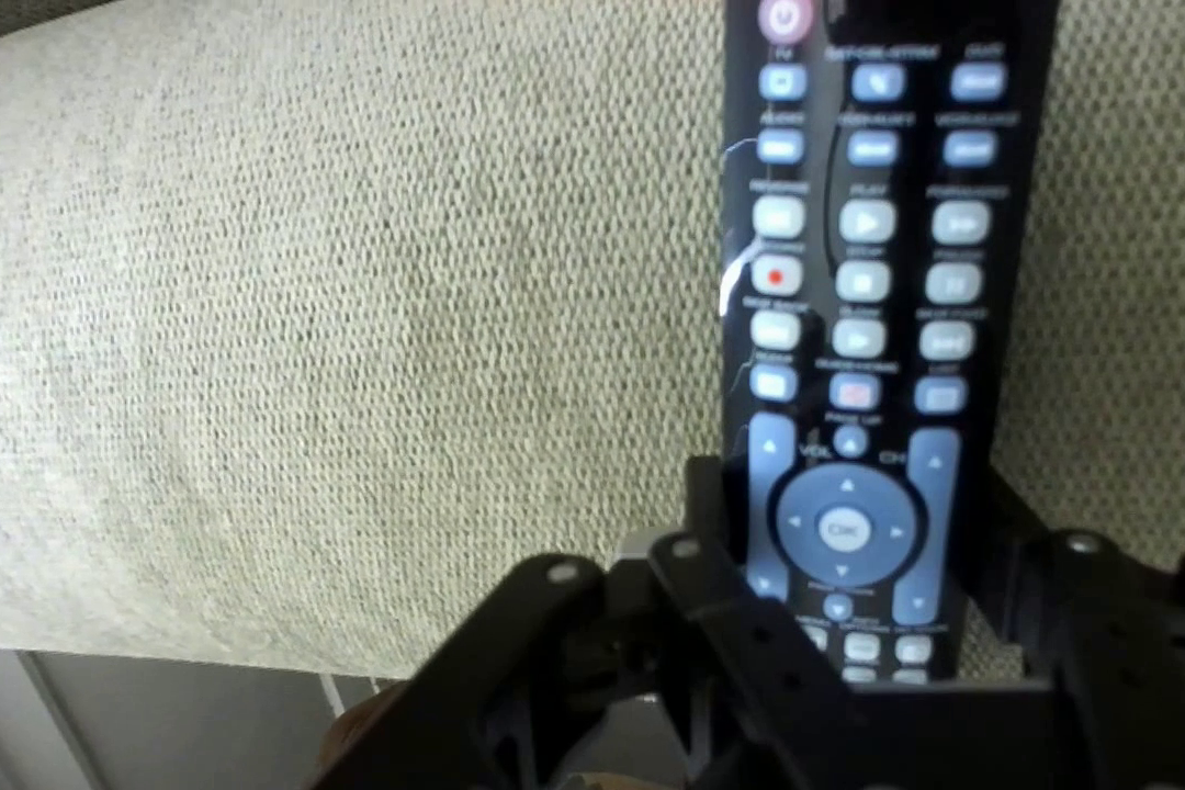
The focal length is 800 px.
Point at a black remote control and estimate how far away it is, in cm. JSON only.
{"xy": [862, 330], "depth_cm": 13.5}
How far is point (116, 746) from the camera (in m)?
0.955
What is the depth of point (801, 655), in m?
0.091
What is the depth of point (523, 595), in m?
0.109
